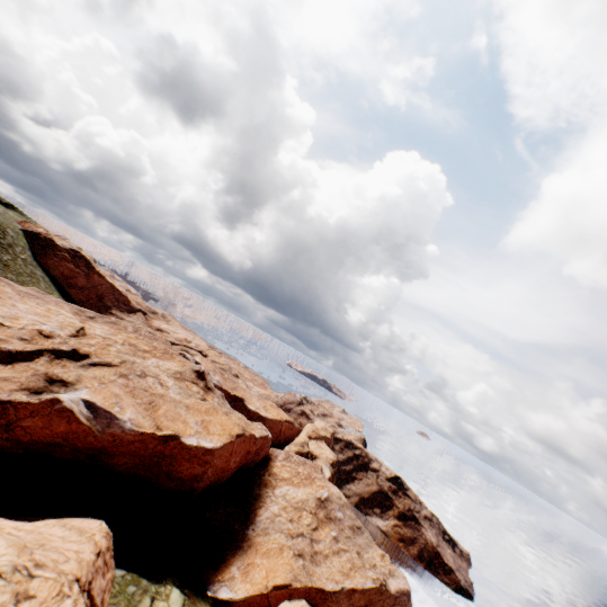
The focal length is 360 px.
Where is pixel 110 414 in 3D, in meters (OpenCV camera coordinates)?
(-16.70, 9.68, 31.01)

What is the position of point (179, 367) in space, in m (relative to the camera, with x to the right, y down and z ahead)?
(-20.32, 10.56, 58.67)

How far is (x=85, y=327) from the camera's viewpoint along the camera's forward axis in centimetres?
5261

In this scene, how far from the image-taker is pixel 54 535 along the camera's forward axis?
74.8 ft

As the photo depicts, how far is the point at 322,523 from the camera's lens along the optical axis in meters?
45.6

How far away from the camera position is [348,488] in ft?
253

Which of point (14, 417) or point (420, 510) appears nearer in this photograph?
point (14, 417)

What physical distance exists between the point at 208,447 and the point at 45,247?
52297 mm

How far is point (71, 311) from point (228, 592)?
4264 centimetres

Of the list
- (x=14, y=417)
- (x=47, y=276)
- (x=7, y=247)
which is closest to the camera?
(x=14, y=417)

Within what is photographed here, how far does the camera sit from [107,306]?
71352mm

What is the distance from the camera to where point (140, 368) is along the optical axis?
43.5 meters

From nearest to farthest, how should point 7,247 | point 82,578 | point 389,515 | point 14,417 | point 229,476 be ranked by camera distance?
point 82,578 < point 14,417 < point 229,476 < point 7,247 < point 389,515

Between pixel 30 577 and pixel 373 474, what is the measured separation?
69686mm

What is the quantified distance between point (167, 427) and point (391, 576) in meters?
29.6

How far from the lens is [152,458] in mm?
35457

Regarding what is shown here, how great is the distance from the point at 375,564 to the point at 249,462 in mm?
21651

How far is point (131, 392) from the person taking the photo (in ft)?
128

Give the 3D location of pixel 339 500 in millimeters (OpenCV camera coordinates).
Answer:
(4935, 27436, 50414)

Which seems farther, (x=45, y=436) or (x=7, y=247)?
(x=7, y=247)

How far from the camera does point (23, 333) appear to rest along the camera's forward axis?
36.7 meters

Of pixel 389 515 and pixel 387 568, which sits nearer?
pixel 387 568

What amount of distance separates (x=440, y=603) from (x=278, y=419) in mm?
38151
